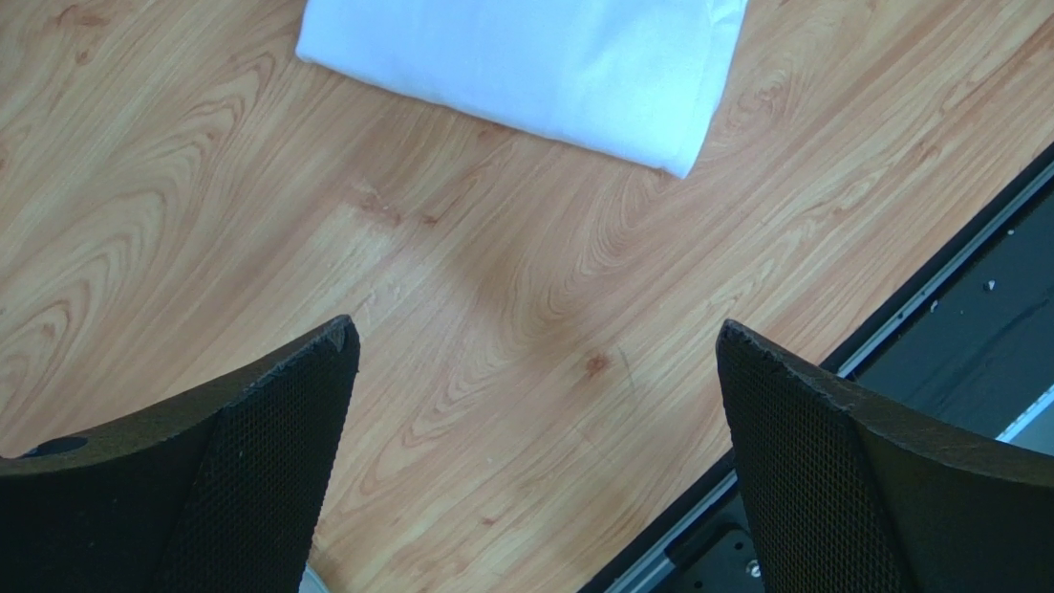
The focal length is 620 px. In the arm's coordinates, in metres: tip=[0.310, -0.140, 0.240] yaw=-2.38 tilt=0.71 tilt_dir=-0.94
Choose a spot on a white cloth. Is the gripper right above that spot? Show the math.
White cloth: pixel (544, 15)
Where the gripper would land: (496, 219)
Gap right in the image ≈ 0.027 m
Gap up in the image ≈ 0.118 m
Image right, in the arm's axes = (cos(yaw), sin(yaw)) = (cos(-2.38), sin(-2.38)) = (-0.724, -0.690)
Image up, in the arm's axes = (-sin(yaw), cos(yaw)) = (0.690, -0.724)
Move = gap right × image right + gap up × image up = 0.027 × (-0.724, -0.690) + 0.118 × (0.690, -0.724) = (0.062, -0.104) m
New position = tip + move = (0.310, -0.140) + (0.062, -0.104) = (0.372, -0.244) m
Length of the move = √(0.062² + (-0.104)²) = 0.121 m
Lined up (within 0.02 m)? 0.121 ≥ 0.02, so no
